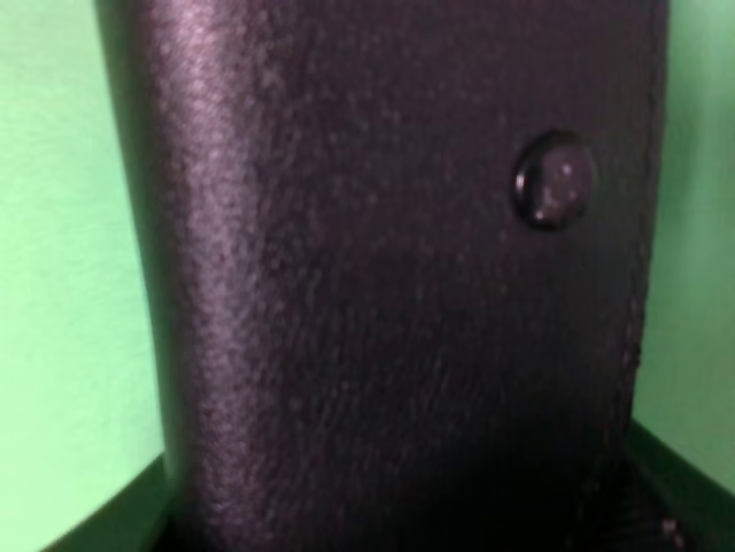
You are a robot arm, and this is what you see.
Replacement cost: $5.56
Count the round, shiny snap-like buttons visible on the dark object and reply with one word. One
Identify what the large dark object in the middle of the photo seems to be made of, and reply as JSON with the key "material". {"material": "leather or faux leather"}
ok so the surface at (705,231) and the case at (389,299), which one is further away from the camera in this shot the surface at (705,231)
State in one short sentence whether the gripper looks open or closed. The gripper looks open, with its fingertips apart at the two lower corners.
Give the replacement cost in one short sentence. The replacement cost is $5.56.
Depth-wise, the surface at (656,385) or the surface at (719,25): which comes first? the surface at (719,25)
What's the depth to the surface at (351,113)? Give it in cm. approx. 6.3 cm
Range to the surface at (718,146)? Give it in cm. approx. 12.8 cm
